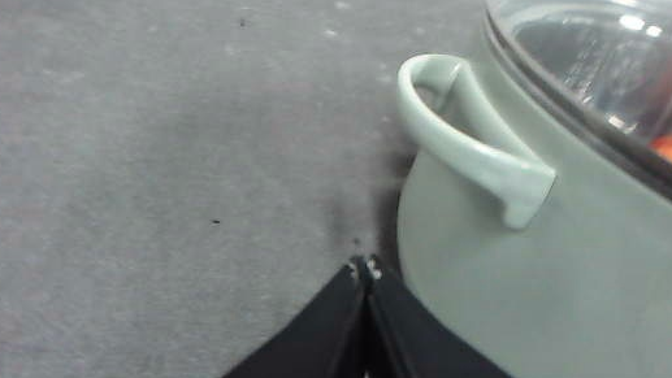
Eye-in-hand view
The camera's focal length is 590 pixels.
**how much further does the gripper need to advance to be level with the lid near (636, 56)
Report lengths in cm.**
20.1 cm.

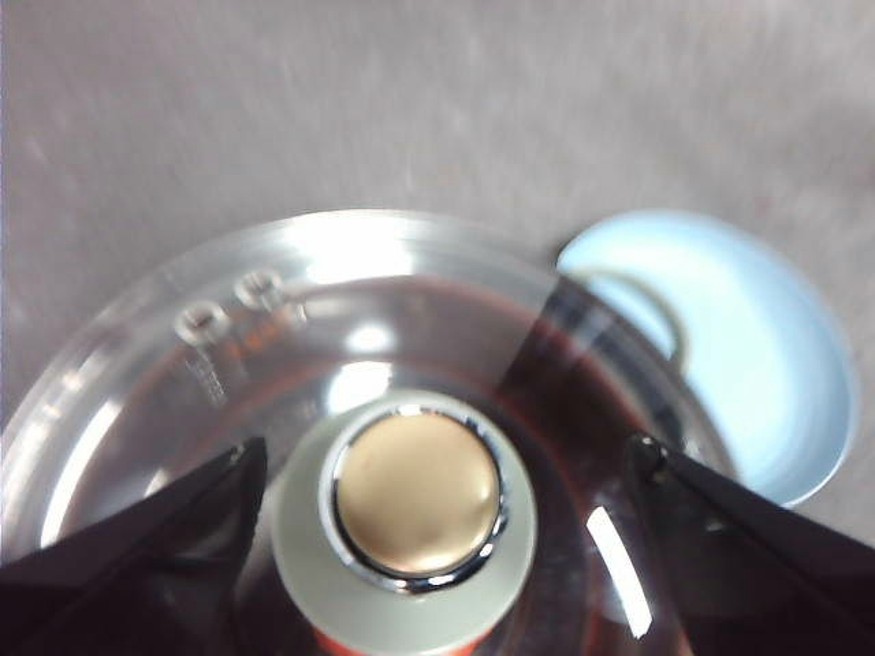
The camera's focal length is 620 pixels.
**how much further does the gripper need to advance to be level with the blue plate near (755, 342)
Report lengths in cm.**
27.7 cm.

